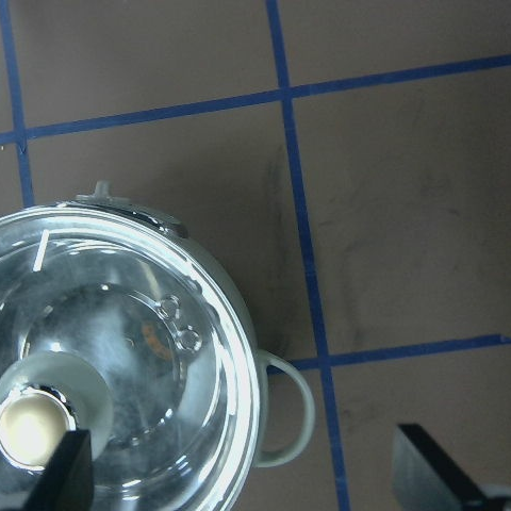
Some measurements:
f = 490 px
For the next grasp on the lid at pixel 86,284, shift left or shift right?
Left.

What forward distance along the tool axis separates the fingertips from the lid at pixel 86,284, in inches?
9 in more.

